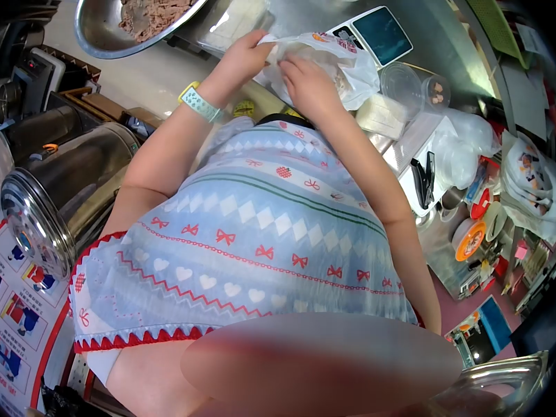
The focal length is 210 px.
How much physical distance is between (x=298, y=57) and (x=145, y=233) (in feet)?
1.19

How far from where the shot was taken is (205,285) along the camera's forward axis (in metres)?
0.16

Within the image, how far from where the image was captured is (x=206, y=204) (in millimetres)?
199

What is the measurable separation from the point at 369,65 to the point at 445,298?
1636 mm

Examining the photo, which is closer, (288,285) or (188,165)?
(288,285)

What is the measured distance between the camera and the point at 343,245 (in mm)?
215

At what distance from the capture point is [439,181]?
1.495ft

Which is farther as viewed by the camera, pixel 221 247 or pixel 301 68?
pixel 301 68

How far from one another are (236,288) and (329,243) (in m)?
0.10

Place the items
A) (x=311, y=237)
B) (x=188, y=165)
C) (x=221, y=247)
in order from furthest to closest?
(x=188, y=165)
(x=311, y=237)
(x=221, y=247)

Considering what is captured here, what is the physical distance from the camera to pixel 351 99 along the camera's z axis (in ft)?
1.16

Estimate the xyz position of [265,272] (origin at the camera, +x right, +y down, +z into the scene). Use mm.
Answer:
(-11, 56, 182)

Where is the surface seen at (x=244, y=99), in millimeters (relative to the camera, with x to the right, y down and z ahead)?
(-185, -641, 1133)

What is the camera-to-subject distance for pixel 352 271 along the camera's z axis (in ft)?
0.66

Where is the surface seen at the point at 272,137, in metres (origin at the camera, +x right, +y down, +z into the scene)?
(-0.010, -0.128, 0.373)

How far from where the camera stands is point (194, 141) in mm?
286

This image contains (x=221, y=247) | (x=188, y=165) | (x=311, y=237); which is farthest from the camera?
(x=188, y=165)

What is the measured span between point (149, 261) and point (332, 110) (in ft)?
1.08

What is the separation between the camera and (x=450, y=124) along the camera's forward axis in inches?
15.56

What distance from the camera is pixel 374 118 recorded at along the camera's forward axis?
1.556 ft

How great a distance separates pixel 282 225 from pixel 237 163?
9.1 centimetres

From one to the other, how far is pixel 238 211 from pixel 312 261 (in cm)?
8.6
